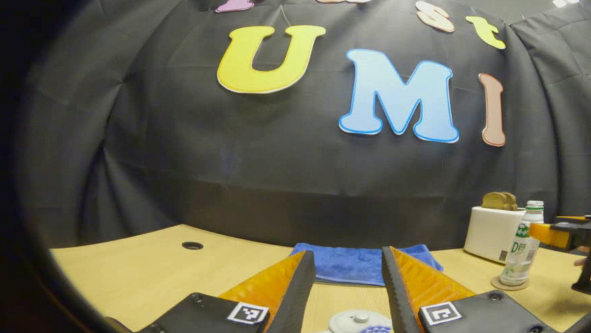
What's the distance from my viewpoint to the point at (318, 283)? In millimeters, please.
386
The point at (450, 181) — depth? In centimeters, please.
53
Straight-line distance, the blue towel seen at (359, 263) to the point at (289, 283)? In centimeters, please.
40
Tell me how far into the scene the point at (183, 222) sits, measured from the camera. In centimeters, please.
68
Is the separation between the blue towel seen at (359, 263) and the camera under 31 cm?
No
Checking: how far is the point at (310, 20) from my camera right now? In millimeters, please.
659
